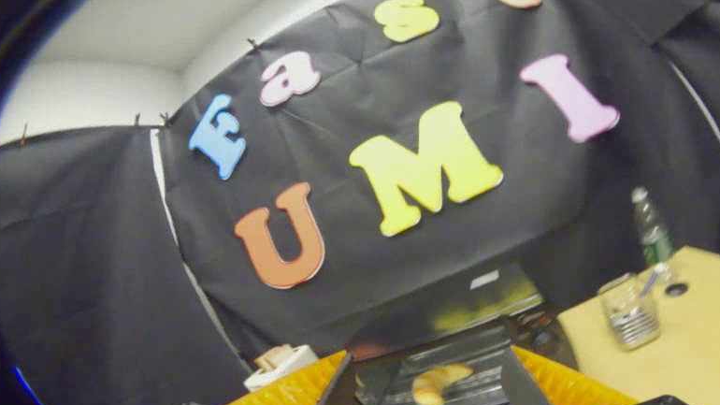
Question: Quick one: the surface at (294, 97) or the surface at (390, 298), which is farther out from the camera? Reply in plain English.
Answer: The surface at (294, 97) is further.

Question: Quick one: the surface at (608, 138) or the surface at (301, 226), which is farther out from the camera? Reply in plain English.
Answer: The surface at (301, 226) is further.

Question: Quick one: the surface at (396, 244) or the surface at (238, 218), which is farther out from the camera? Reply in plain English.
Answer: The surface at (238, 218) is further.

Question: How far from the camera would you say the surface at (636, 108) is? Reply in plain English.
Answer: Depth: 54 cm.

